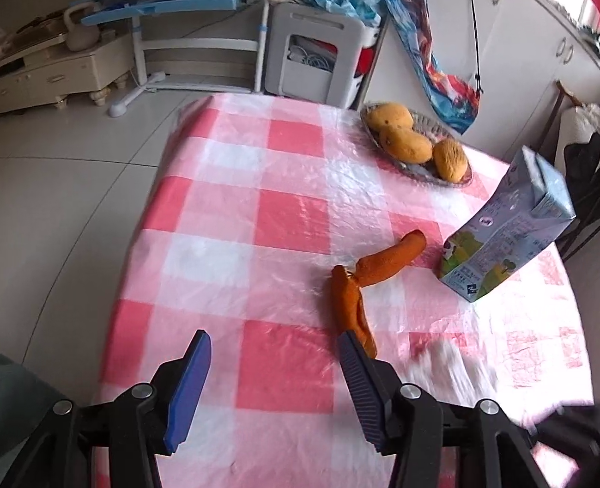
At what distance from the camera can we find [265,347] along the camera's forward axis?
0.153 meters

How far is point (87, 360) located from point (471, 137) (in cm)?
161.3

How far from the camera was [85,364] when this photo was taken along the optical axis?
44.5 centimetres

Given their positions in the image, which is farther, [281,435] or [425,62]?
[425,62]

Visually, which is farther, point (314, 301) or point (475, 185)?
point (475, 185)

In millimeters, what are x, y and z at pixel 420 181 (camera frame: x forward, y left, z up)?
(277, -127, 67)

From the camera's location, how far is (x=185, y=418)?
71 mm

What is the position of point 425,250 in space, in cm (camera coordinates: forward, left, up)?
(22.4, -10.6, -0.4)

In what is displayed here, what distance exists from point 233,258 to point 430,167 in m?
0.232

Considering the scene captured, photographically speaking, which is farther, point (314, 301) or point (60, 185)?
point (60, 185)

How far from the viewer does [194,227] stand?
0.617 feet

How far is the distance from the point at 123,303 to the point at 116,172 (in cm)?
83.2

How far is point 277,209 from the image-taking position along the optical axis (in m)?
0.214

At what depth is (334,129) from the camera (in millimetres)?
294

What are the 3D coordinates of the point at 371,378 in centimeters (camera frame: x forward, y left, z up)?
(8.3, -2.4, -4.3)

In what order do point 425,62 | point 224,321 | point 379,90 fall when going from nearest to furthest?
point 224,321 < point 425,62 < point 379,90

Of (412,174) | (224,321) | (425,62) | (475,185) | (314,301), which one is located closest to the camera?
(224,321)

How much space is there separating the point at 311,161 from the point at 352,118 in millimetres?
112

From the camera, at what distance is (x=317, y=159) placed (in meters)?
0.258

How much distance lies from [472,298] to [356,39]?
95.3cm

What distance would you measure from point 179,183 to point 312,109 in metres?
0.186

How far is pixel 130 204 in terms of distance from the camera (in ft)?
2.313

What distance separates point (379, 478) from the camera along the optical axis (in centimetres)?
11.8
